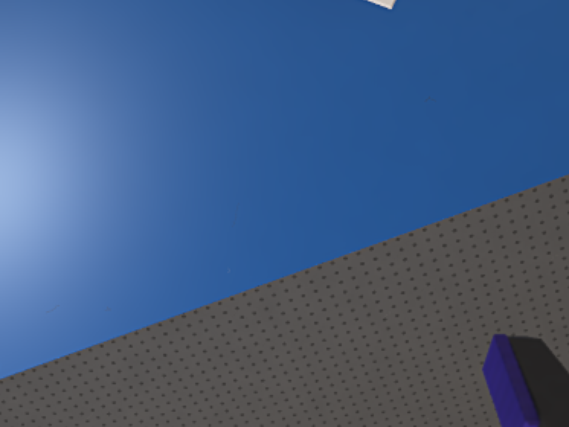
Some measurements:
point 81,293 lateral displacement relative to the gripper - Left: 7.9 cm.
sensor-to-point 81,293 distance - 37.9 cm.
